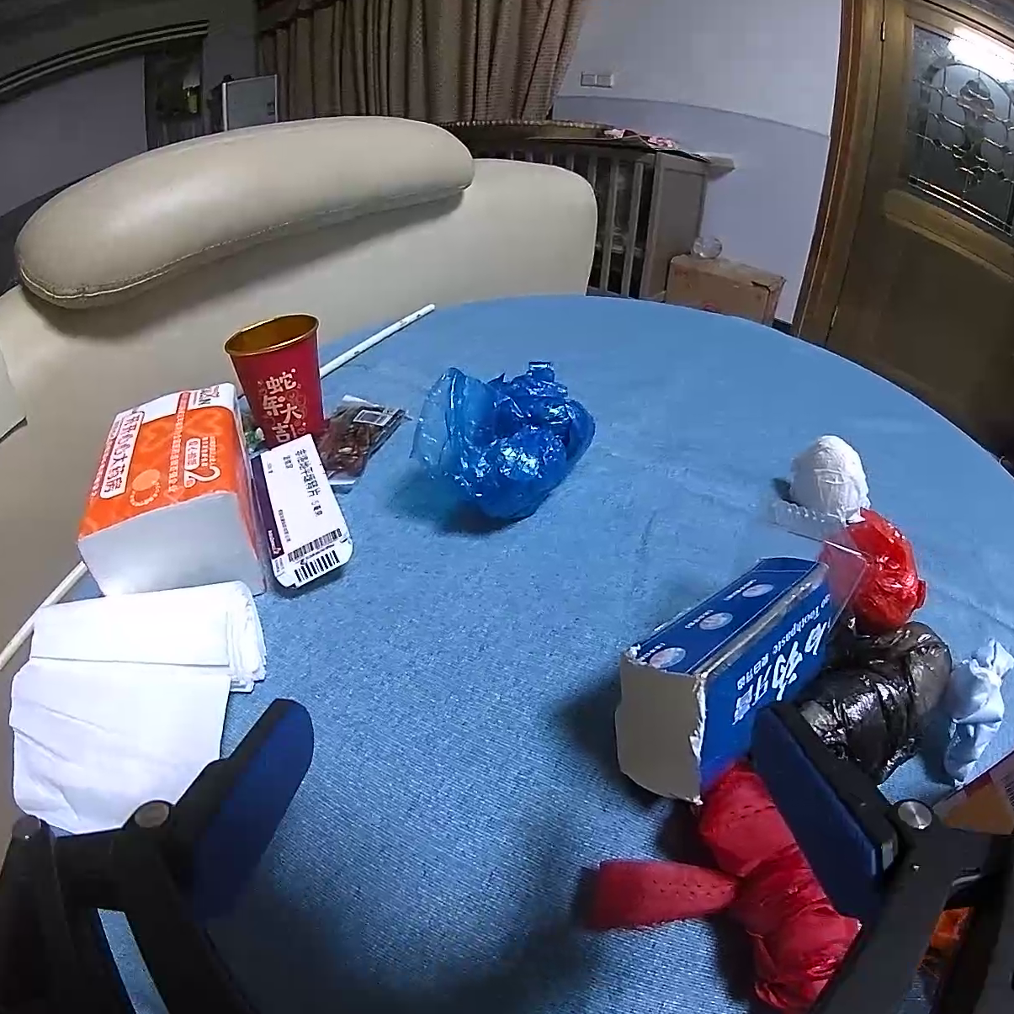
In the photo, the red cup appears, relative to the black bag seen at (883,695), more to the left.
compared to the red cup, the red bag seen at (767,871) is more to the right in this shot.
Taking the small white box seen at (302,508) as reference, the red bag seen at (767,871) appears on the right side in the photo.
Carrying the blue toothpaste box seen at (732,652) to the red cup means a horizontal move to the left in the frame.
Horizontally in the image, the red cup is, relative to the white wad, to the left.
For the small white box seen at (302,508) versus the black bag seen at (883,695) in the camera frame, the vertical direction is up.
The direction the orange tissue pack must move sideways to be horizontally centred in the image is right.
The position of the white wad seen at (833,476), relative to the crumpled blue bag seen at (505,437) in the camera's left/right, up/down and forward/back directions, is 8.1 inches to the right, 0.5 inches down and 0.6 inches forward.
